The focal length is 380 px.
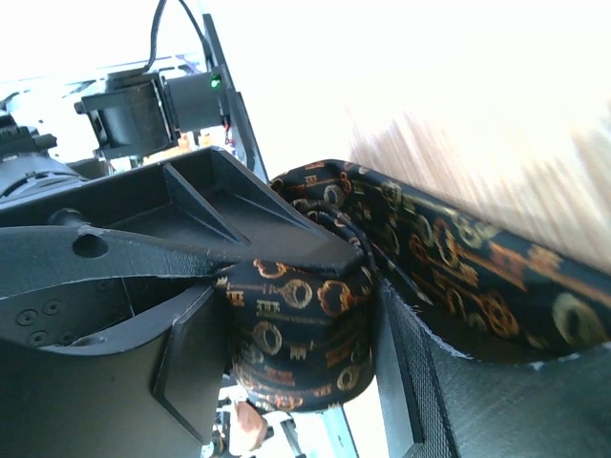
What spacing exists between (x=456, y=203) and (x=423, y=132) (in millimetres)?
22

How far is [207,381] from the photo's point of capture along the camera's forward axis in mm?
103

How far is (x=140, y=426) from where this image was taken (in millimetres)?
68

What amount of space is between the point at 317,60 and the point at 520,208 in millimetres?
120

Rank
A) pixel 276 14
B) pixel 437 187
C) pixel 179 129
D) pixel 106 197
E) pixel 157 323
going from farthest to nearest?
1. pixel 179 129
2. pixel 276 14
3. pixel 106 197
4. pixel 437 187
5. pixel 157 323

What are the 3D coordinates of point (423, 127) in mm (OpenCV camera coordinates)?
(33, -28, 105)

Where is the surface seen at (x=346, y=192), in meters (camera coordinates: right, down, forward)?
(0.017, -0.016, 0.164)

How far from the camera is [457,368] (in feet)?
0.199

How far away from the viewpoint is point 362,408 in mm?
253

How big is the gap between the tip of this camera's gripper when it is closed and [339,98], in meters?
0.074

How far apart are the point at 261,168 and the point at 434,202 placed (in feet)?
0.987

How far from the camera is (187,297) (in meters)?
0.102

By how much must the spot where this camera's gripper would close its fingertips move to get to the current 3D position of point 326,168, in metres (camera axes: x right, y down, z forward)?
(0.011, -0.045, 0.016)

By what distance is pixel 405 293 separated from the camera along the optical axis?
0.113 metres

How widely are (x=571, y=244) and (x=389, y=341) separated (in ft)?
0.181

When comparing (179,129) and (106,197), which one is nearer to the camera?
(106,197)

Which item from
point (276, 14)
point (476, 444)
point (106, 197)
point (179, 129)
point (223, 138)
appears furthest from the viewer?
point (223, 138)

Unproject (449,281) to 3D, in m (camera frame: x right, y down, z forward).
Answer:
(0.042, 0.016, 0.110)

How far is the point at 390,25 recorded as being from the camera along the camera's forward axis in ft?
0.349

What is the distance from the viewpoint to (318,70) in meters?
0.169

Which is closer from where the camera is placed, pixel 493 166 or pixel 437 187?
pixel 493 166

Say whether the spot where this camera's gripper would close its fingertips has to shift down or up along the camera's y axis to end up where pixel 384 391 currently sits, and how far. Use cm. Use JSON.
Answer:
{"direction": "down", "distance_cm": 3.2}

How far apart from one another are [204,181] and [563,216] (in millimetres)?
126

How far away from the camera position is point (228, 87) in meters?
0.416

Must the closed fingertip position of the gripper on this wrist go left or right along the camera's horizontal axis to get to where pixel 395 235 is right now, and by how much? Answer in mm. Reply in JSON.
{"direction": "right", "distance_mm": 35}

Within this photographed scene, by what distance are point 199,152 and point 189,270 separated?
57 mm

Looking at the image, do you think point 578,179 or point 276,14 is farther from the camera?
point 276,14
